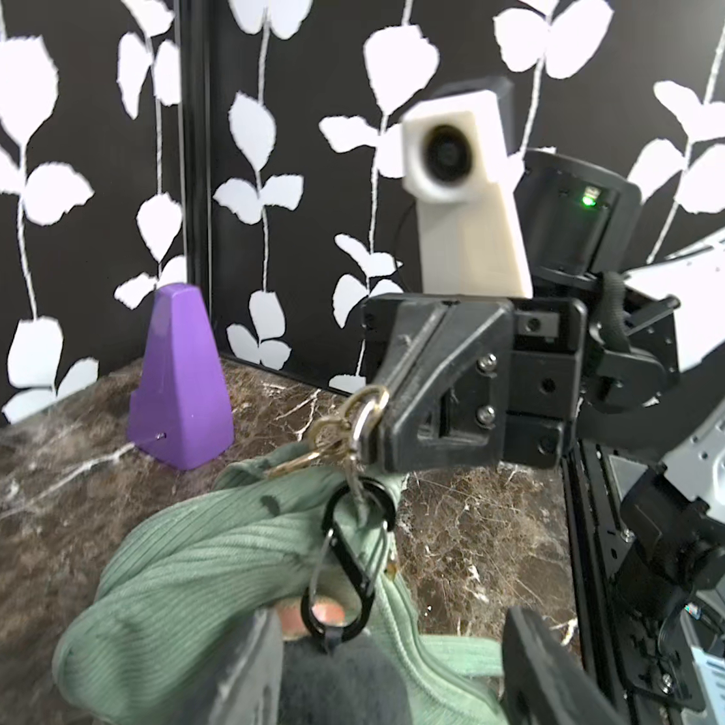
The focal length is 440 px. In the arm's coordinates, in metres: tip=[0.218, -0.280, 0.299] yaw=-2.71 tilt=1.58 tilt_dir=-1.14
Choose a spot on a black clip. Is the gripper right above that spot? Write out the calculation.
Black clip: at (330, 634)
Where the gripper would land: below the picture
Gap right in the picture ~ -0.014 m
Gap up in the picture ~ 0.027 m
Picture right, in the arm's axes = (cos(yaw), sin(yaw)) = (cos(-2.71), sin(-2.71)) = (-0.908, -0.418)
Picture up, in the arm's axes = (-sin(yaw), cos(yaw)) = (0.418, -0.908)
Move = gap right * picture right + gap up * picture up = -0.014 * (-0.908, -0.418) + 0.027 * (0.418, -0.908) = (0.024, -0.019) m
New position = tip + move = (0.218, -0.280) + (0.024, -0.019) = (0.242, -0.299) m
Distance to move = sqrt(0.024**2 + (-0.019)**2) = 0.031 m
Lined up (within 0.02 m)? 0.031 >= 0.02, so no
